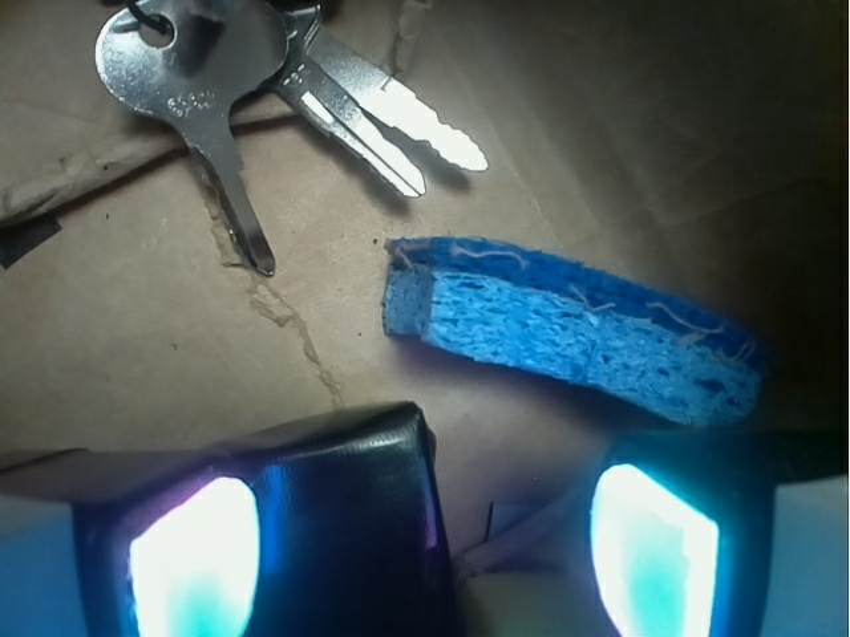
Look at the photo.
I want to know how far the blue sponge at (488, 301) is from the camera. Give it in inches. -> 2.7 in
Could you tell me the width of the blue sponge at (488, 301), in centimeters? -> 1.8 cm
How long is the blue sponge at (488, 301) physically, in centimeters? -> 7.3 cm
